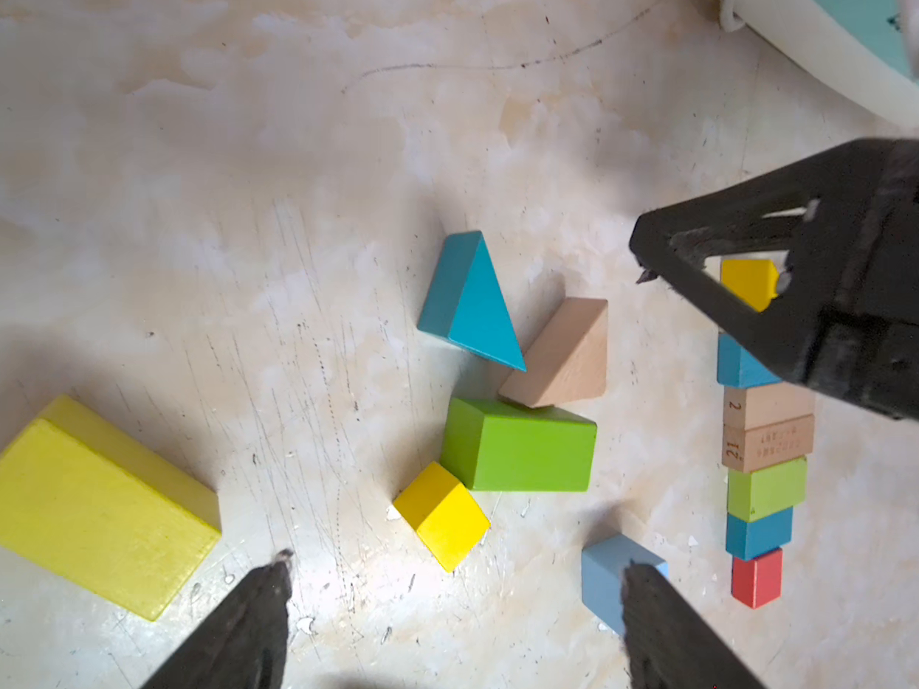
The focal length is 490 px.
Once the image is turned upside down by a half-turn rotation, is the light blue cube seen at <607, 575> on the right or left of the teal wedge?
left
Sweeping the teal wedge away from the light blue cube seen at <607, 575> means moving it which way in the image, left or right?
left
